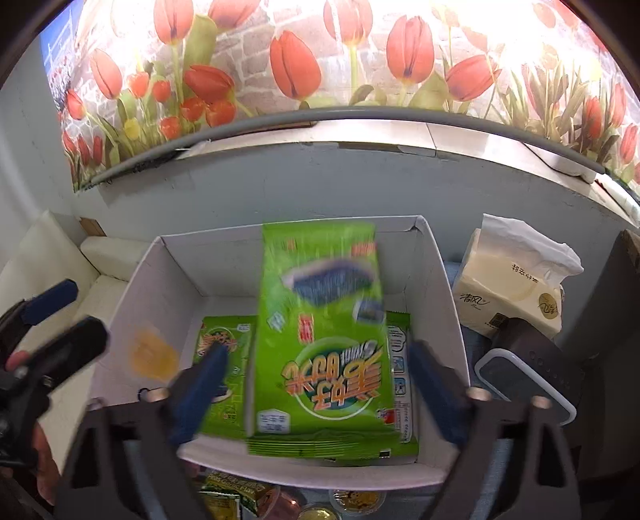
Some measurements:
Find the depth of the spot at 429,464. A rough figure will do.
0.14 metres
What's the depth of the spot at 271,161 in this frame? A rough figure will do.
0.37 metres
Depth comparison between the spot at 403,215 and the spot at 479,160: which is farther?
The spot at 403,215
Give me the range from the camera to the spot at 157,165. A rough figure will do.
0.42 metres
